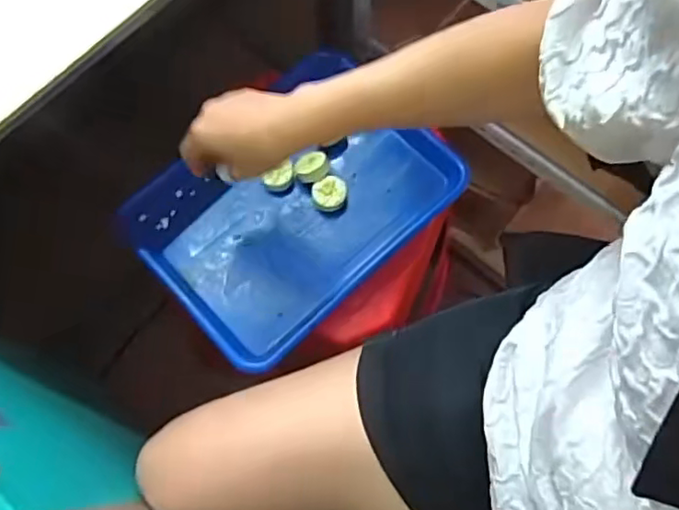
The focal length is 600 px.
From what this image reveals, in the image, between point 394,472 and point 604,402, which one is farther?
point 394,472

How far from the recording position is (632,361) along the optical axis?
250 mm

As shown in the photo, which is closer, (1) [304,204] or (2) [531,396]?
(2) [531,396]

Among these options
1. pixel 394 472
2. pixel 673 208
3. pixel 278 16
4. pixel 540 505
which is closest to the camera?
pixel 673 208

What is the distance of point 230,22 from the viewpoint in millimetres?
1131

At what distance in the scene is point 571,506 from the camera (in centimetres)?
33.8

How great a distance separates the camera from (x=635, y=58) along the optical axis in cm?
25.9

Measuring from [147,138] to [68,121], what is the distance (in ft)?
0.341

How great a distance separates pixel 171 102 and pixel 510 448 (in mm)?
653

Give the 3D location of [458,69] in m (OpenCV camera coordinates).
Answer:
(0.083, -0.130, 0.423)

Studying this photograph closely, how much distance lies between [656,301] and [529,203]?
0.719m

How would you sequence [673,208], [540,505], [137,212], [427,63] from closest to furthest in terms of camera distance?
[673,208]
[540,505]
[427,63]
[137,212]

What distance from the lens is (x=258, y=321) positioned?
0.644m

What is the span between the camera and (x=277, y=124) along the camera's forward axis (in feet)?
1.555

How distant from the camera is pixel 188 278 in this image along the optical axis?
0.661 metres

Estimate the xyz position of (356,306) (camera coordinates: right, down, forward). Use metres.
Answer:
(0.019, 0.056, 0.665)

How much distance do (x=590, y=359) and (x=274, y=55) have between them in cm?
101.4

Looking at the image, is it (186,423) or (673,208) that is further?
(186,423)

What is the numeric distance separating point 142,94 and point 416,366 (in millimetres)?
555

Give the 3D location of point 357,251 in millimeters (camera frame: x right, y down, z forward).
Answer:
(20, -4, 675)

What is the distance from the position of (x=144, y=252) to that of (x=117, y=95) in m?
0.277

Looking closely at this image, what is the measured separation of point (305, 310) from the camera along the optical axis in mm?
654

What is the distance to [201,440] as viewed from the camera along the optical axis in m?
0.537
